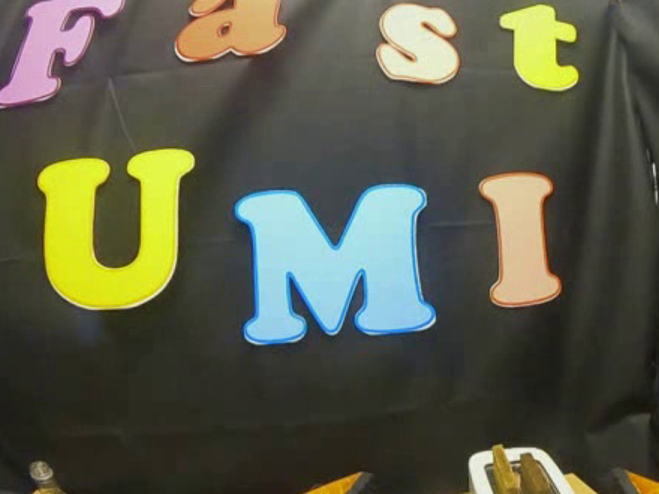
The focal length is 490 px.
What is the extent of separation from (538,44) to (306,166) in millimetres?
712

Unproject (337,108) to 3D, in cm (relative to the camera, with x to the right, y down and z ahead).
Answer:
(0.2, -32.0, 96.5)

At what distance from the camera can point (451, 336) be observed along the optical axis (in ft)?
3.052

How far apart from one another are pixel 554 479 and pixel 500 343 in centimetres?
45.2

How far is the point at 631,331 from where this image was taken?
3.009 feet

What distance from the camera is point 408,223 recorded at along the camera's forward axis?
950 millimetres

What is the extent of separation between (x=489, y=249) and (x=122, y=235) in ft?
2.449

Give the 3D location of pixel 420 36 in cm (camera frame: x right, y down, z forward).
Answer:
(17.2, -55.7, 101.9)

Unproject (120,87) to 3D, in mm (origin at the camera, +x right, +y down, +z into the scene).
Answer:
(-473, -373, 907)

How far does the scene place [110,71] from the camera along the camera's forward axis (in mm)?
908

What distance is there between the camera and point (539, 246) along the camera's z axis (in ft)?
3.224

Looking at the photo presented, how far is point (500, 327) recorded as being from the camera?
94.6 cm

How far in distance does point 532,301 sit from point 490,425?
1.056 ft

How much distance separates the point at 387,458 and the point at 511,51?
1102 millimetres

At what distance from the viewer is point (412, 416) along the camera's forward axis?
2.937ft

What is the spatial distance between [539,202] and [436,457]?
2.201 feet

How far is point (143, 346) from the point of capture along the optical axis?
85.5 cm

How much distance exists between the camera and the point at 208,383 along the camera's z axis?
864 millimetres

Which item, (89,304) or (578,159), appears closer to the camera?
(89,304)
